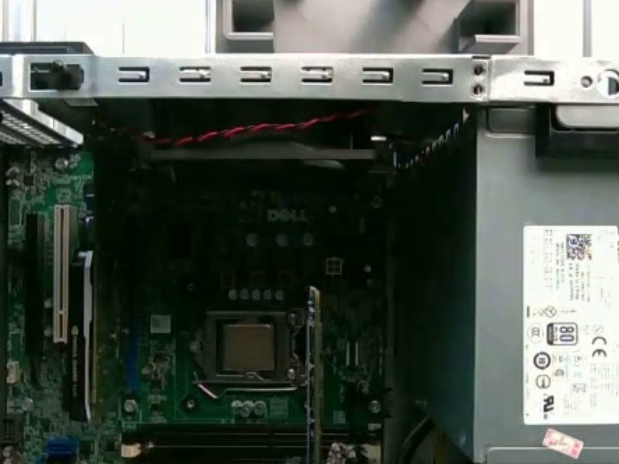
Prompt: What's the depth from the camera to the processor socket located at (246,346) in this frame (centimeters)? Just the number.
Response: 34.5

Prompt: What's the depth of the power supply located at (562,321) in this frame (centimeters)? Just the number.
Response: 21.8

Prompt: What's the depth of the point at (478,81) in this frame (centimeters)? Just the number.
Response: 20.8

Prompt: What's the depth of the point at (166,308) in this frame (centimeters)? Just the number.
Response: 34.9

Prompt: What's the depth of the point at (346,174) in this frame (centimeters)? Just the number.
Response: 31.0

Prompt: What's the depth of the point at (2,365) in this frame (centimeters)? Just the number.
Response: 33.8

